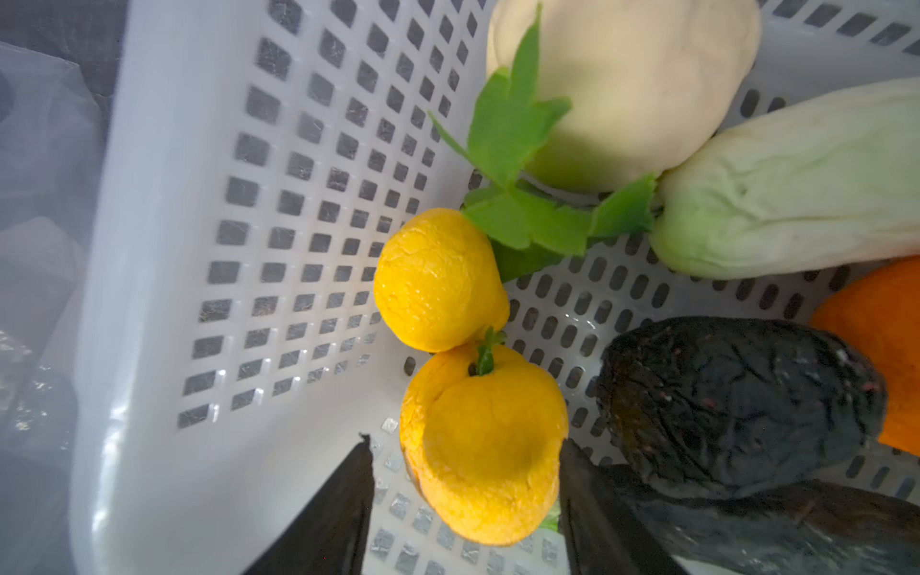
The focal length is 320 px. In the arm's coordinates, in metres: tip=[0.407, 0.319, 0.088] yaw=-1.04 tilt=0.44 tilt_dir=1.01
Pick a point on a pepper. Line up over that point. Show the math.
Pepper: at (483, 472)
Where the gripper would land: (465, 449)
Offset right in the image ~ 0.006 m
Offset up in the image ~ -0.006 m
Image right, in the arm's axes = (cos(yaw), sin(yaw)) = (cos(-1.04), sin(-1.04)) = (0.506, -0.862)
Image up, in the arm's axes = (-sin(yaw), cos(yaw)) = (0.862, 0.506)
Move = offset right * image right + offset up * image up = 0.006 * (0.506, -0.862) + (-0.006) * (0.862, 0.506) = (-0.002, -0.008) m
Target = tip + move = (0.407, 0.319) + (-0.002, -0.008) = (0.405, 0.311) m
Distance to move = sqrt((-0.002)**2 + (-0.008)**2) = 0.008 m
Lined up already (within 0.02 m)? 0.008 < 0.02, so yes
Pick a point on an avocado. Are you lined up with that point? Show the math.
Avocado: at (736, 408)
Where the gripper would land: (465, 449)
Offset right in the image ~ 0.076 m
Offset up in the image ~ 0.015 m
Image right, in the arm's axes = (cos(yaw), sin(yaw)) = (cos(-1.04), sin(-1.04)) = (0.506, -0.862)
Image up, in the arm's axes = (-sin(yaw), cos(yaw)) = (0.862, 0.506)
Move = offset right * image right + offset up * image up = 0.076 * (0.506, -0.862) + 0.015 * (0.862, 0.506) = (0.051, -0.058) m
Target = tip + move = (0.407, 0.319) + (0.051, -0.058) = (0.458, 0.261) m
Distance to move = sqrt(0.051**2 + (-0.058)**2) = 0.077 m
Lined up (within 0.02 m)? 0.077 >= 0.02, so no
